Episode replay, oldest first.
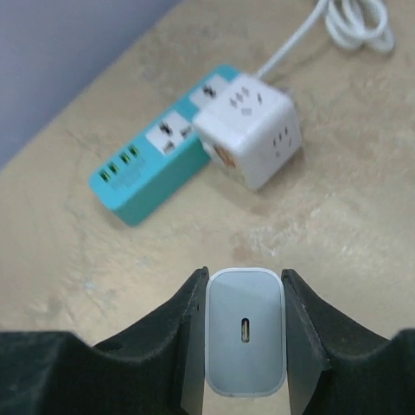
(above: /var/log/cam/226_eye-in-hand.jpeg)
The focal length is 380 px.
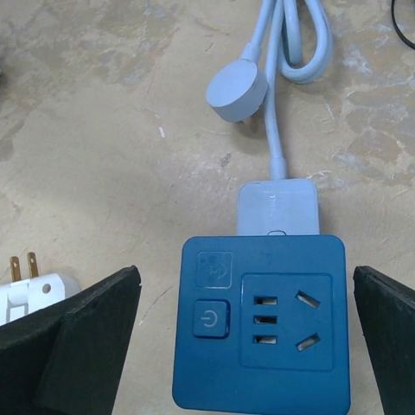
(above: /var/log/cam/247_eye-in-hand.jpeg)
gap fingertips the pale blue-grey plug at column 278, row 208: 2.4 inches.
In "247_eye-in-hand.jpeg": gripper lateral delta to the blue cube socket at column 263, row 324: 0.2 inches right.
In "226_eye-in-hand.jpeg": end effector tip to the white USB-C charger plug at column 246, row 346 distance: 1.2 inches.
